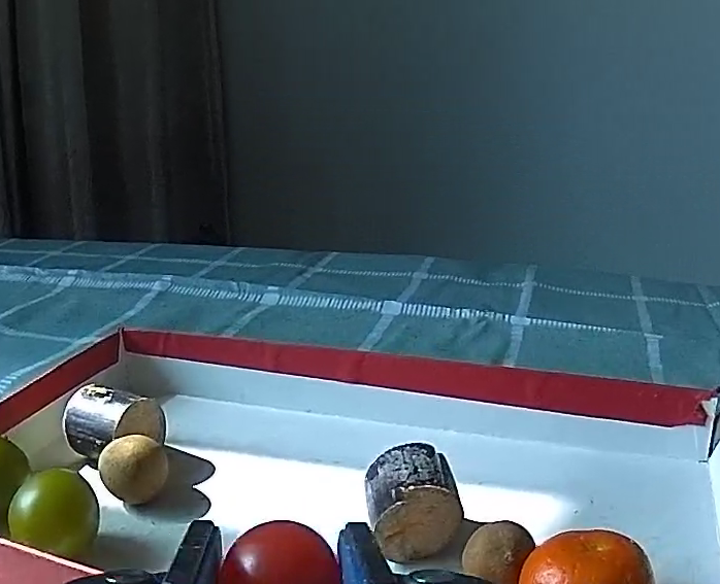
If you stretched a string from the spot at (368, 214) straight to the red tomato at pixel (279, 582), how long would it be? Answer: 1228 millimetres.
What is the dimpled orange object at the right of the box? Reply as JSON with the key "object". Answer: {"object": "mandarin orange"}
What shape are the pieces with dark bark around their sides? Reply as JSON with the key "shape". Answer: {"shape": "cylinder"}
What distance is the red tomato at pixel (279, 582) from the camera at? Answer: 125 millimetres.
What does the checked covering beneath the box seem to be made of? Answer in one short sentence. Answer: It seems to be made of woven fabric.
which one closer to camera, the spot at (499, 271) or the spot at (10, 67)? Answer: The spot at (499, 271).
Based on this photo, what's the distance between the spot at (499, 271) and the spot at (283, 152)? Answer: 822 millimetres.
